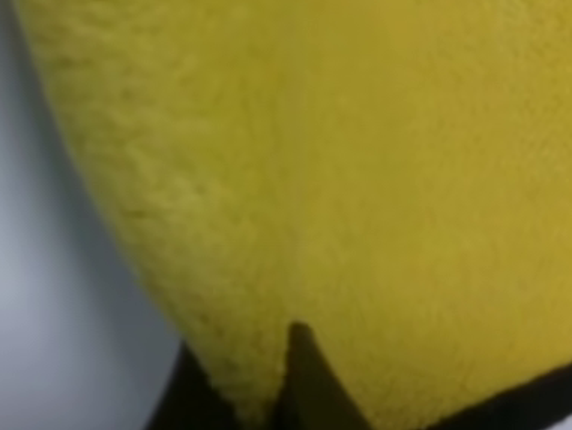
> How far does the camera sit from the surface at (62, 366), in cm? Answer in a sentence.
The surface at (62, 366) appears at a camera distance of 17.2 centimetres.
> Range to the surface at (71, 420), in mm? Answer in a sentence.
Along the camera's viewing axis, the surface at (71, 420) is 177 millimetres out.
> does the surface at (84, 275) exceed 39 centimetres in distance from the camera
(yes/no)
No
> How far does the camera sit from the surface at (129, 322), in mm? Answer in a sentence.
The camera sees the surface at (129, 322) at a depth of 172 millimetres.
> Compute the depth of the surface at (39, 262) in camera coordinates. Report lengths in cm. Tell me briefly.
The surface at (39, 262) sits 16.4 centimetres from the camera.
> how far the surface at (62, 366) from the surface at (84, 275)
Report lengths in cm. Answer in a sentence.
The segment joining the surface at (62, 366) and the surface at (84, 275) has a length of 1.9 centimetres.
